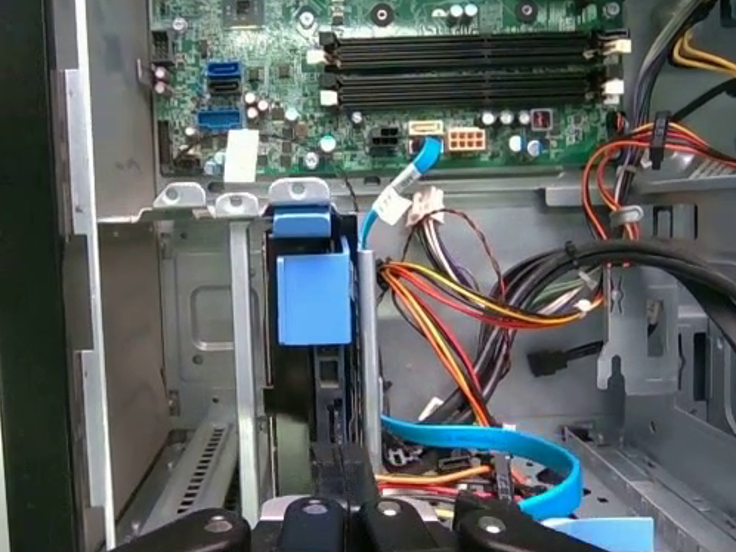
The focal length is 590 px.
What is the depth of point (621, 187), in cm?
29.1
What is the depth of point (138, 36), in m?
0.288
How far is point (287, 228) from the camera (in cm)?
16.3
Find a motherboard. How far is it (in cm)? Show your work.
Pixel: (348, 19)
Endpoints: (152, 28), (619, 28)
Size in the image = 619 − 152 = 467 px
Actual size ≈ 24.2 cm
Distance = focal length × actual size / size in the image = 590 × 24.2 / 467 = 30.6 cm
